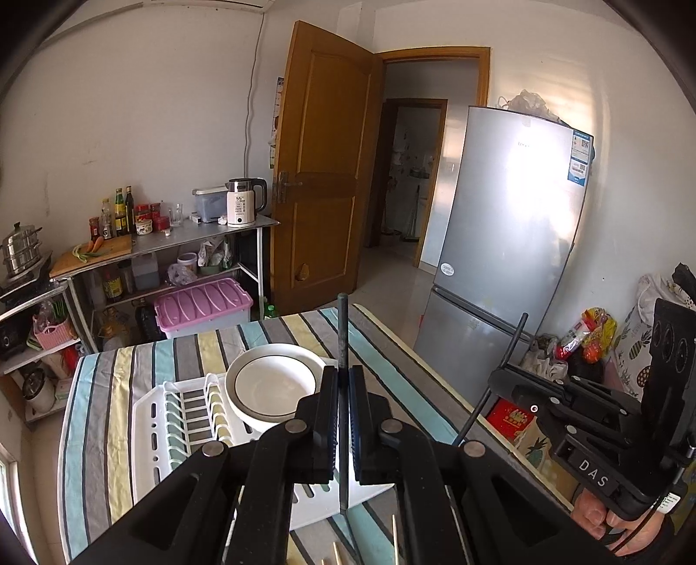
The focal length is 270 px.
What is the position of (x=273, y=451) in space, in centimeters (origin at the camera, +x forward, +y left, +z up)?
(7.4, 2.3, -4.8)

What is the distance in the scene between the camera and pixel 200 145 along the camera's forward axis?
48.44 inches

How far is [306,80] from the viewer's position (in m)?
1.109

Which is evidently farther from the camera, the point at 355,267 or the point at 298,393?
the point at 355,267

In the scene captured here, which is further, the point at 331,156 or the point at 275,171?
the point at 331,156

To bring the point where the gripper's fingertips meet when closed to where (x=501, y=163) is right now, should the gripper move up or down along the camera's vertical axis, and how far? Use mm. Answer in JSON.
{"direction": "up", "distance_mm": 522}

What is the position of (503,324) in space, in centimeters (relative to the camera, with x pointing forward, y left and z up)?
(88.1, -59.8, -7.9)

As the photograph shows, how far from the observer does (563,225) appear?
0.626 meters

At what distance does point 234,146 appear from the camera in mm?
1389

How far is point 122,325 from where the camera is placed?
120.3 centimetres

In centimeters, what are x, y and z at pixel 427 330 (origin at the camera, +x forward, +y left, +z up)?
(116.0, -37.2, -12.4)

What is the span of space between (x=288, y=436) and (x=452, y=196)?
2.904 m

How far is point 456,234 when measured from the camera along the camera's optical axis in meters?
0.945

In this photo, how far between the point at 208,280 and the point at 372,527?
1.625 m

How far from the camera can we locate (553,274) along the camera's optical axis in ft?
2.290

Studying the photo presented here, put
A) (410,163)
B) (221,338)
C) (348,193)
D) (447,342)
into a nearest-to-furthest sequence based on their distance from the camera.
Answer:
1. (221,338)
2. (447,342)
3. (348,193)
4. (410,163)

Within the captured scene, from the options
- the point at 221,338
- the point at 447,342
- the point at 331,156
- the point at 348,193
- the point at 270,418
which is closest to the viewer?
the point at 270,418

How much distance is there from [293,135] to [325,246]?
0.816 m

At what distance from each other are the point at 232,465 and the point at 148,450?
36.5 centimetres

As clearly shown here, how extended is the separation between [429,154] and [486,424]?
3.559 meters

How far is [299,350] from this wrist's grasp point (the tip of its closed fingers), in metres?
0.303

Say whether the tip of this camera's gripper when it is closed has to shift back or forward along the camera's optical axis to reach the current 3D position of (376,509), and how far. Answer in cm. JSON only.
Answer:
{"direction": "forward", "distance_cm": 14.2}

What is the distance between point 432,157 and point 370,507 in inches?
146.74

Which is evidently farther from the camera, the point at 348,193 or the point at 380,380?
the point at 348,193

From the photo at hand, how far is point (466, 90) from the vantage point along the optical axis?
181.5cm

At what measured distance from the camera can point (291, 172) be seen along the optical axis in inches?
54.23

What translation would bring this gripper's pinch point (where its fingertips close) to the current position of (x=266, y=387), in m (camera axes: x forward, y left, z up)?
(0.251, 0.119, -0.093)
